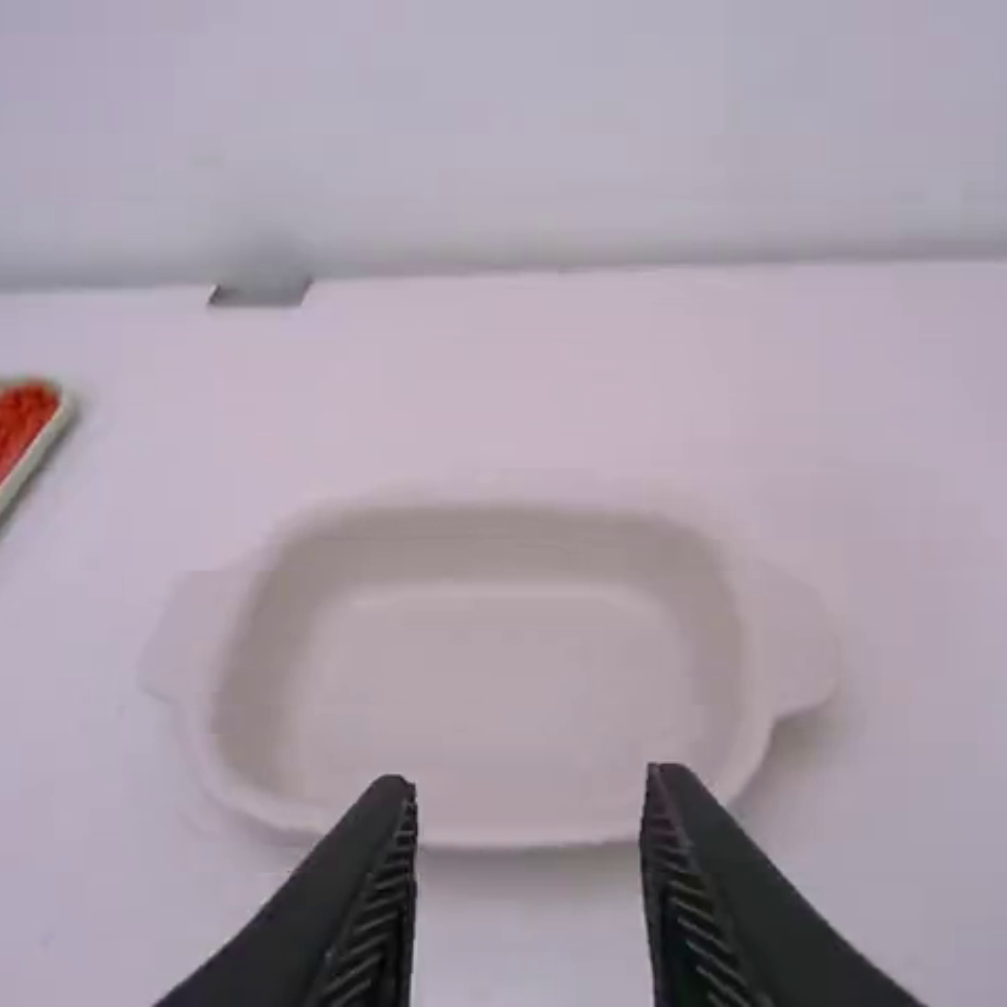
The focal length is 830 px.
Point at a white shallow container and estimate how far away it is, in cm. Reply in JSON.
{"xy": [504, 651], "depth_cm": 33.4}
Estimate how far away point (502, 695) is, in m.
0.320
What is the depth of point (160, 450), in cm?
44.3
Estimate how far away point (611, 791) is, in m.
0.289
